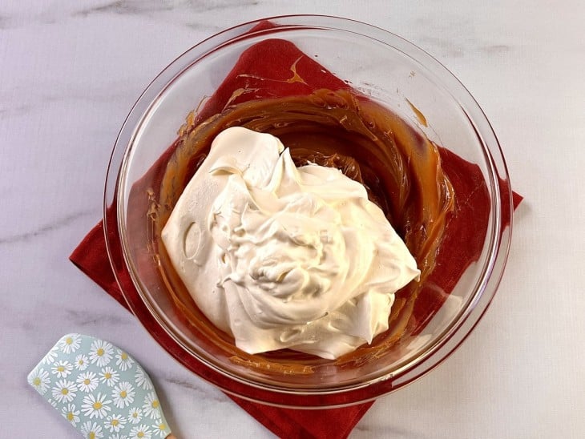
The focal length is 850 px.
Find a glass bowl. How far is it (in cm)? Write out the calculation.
Pixel: (377, 82)
Endpoints: (104, 223), (511, 201)
Size in pixels = √((511 − 104)² + (223 − 201)²) = 408 px
True size ≈ 26.6 cm
Depth = focal length × true size / size in pixels = 850 × 26.6 / 408 = 55.4 cm
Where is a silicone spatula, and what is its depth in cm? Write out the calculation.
Pixel: (100, 390)
Endpoints: (44, 356), (174, 436)
Size in pixels = √((174 − 44)² + (436 − 356)²) = 153 px
True size ≈ 10.9 cm
Depth = focal length × true size / size in pixels = 850 × 10.9 / 153 = 60.6 cm
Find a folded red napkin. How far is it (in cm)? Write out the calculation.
Pixel: (291, 84)
Endpoints: (268, 23), (332, 436)
Size in pixels = √((332 − 268)² + (436 − 23)²) = 418 px
True size ≈ 28.8 cm
Depth = focal length × true size / size in pixels = 850 × 28.8 / 418 = 58.6 cm
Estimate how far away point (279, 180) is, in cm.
52.3
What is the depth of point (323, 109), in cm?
58.7
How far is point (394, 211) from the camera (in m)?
0.58
